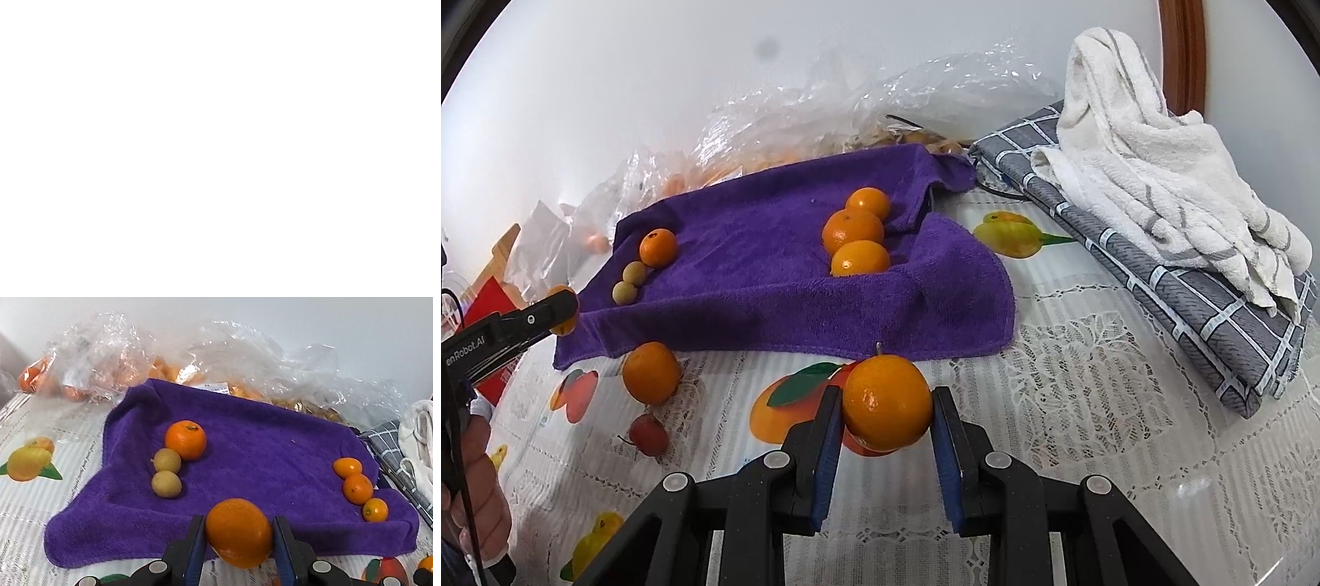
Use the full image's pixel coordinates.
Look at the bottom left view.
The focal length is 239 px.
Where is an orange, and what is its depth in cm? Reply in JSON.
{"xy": [239, 532], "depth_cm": 10.1}
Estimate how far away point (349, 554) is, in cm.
21.3
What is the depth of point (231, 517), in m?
0.10
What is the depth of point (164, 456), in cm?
20.6
